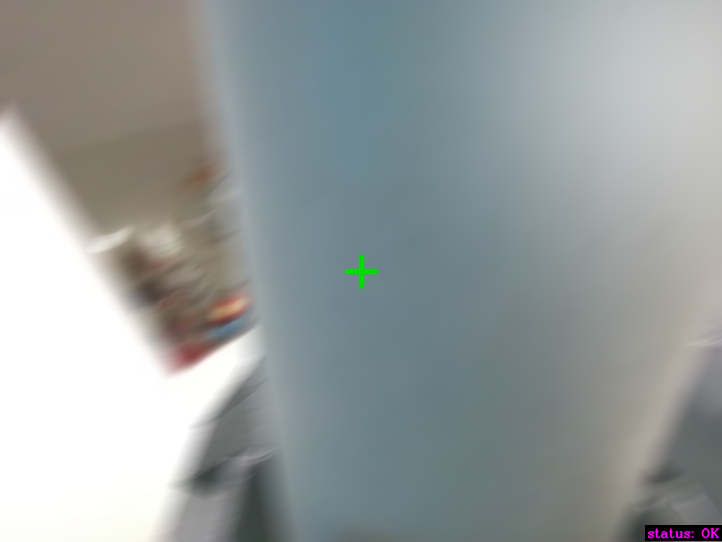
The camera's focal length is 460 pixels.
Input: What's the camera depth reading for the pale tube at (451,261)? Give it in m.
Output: 0.045 m.
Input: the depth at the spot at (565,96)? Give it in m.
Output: 0.041 m.
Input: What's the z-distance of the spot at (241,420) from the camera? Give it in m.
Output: 0.078 m.
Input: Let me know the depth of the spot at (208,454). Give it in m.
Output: 0.074 m.
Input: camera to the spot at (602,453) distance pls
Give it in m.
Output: 0.056 m.
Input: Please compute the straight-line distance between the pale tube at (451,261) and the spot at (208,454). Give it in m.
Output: 0.055 m.
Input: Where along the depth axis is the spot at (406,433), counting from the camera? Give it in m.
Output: 0.053 m.
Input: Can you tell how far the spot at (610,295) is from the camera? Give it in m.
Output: 0.047 m.
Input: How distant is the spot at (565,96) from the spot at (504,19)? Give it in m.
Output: 0.009 m.
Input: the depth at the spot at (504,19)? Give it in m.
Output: 0.039 m.
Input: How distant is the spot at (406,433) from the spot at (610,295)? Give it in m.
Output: 0.027 m.
